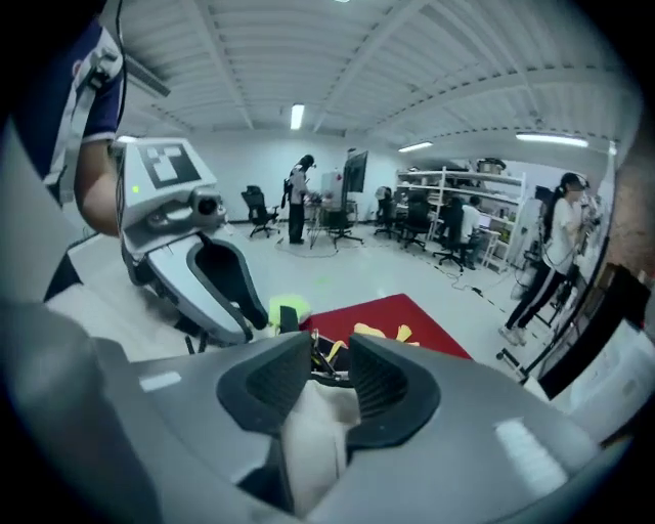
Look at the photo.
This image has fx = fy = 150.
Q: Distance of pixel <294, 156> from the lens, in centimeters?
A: Maybe 369.6 centimeters.
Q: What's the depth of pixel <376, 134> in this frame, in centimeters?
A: 356.5 centimeters from the camera.
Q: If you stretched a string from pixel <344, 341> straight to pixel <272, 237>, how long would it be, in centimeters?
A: About 327.6 centimeters apart.
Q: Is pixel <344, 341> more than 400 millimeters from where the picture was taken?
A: no
